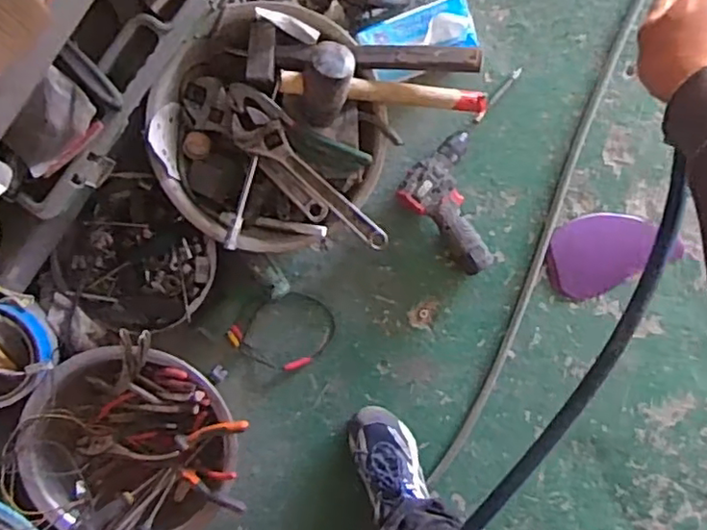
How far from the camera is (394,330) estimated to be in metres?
1.093

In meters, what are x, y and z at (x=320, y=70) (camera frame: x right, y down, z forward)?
(-0.044, -0.255, 0.830)

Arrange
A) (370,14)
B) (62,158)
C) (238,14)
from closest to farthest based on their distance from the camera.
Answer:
(62,158) → (238,14) → (370,14)

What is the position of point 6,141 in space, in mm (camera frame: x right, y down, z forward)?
(-458, -162, 811)

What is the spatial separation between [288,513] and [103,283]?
1.748 ft

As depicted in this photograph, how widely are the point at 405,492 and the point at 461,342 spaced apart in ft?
0.895

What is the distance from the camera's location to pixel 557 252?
108.4cm

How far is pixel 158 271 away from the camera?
1033mm

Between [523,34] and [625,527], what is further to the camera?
[625,527]

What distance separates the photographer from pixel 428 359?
1.104m

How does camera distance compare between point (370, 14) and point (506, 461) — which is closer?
point (370, 14)

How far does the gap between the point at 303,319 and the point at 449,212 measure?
0.303 meters

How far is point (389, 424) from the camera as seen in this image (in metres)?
1.065

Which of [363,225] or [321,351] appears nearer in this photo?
[363,225]

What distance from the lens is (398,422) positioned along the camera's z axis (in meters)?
1.077

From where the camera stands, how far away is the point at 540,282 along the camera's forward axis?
3.574ft

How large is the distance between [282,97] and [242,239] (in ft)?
0.726

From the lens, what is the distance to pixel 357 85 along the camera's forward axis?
35.24 inches

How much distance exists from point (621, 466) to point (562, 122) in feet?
2.051

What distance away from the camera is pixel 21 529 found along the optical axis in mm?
951

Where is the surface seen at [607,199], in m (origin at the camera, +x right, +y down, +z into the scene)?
(0.428, -0.110, 1.080)

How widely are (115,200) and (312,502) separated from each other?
0.646 m

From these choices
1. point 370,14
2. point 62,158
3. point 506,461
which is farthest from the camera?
point 506,461
